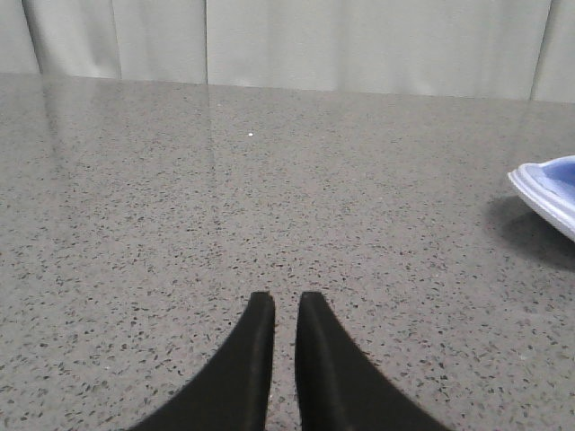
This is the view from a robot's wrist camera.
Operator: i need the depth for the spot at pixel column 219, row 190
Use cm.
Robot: 33.0
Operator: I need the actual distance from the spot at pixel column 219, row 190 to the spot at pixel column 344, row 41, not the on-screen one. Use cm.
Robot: 34.3
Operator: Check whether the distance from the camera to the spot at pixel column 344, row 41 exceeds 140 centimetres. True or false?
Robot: false
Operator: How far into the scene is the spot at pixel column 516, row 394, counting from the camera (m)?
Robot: 0.181
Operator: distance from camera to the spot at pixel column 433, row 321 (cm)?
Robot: 21.7
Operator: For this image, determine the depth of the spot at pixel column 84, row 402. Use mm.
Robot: 171
